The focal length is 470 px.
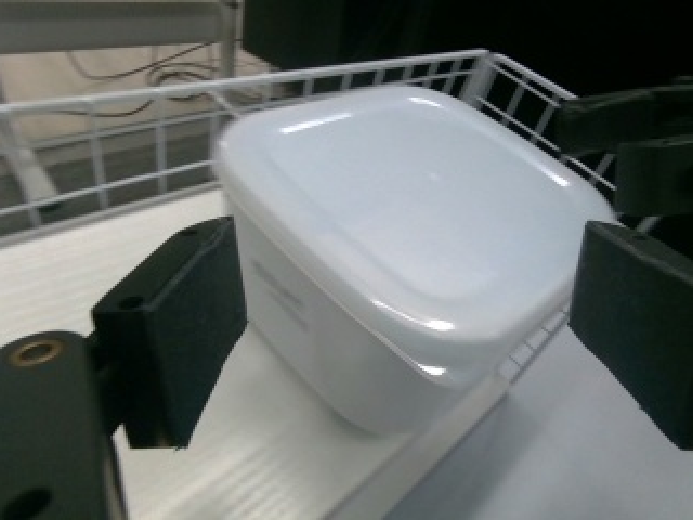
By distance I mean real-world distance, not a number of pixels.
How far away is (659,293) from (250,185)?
0.108 metres

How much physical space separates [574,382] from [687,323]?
16.99 inches

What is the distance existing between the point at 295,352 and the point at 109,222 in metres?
0.106

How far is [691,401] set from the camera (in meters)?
0.074

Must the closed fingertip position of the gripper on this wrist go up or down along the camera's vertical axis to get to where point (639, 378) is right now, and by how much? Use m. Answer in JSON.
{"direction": "down", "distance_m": 0.027}

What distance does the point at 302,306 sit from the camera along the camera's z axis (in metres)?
0.146

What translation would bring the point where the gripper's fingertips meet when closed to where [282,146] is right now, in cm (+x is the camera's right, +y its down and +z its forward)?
(-3.4, -3.5, 5.7)

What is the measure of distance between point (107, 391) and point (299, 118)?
13.1 cm

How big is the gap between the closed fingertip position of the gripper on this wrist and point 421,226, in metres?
0.045

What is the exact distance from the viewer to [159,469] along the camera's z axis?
138mm

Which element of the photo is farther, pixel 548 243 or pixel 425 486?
pixel 425 486

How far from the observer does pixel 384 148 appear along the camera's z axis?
179mm

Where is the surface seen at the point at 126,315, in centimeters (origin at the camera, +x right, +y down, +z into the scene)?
(-3.3, 0.8, 7.2)

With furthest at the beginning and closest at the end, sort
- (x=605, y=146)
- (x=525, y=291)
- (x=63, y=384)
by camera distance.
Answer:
(x=605, y=146) → (x=525, y=291) → (x=63, y=384)

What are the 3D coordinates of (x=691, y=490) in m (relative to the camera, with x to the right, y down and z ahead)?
(0.306, 0.205, 0.393)

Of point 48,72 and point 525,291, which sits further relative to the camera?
point 48,72

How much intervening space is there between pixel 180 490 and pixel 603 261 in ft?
0.414

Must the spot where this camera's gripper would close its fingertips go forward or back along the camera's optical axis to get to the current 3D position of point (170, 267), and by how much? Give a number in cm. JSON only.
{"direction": "back", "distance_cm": 2.3}

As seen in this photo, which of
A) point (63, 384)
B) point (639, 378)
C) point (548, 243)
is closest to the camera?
point (63, 384)

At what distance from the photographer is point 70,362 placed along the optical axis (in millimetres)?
67

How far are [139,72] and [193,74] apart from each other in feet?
0.692

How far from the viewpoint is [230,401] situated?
0.156 m

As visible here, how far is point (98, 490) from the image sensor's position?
4.9 centimetres

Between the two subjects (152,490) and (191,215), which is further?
(191,215)

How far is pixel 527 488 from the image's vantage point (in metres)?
0.367

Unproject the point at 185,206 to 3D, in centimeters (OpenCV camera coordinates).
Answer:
(-7.4, -2.5, 22.3)

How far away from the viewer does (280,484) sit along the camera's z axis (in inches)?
5.55
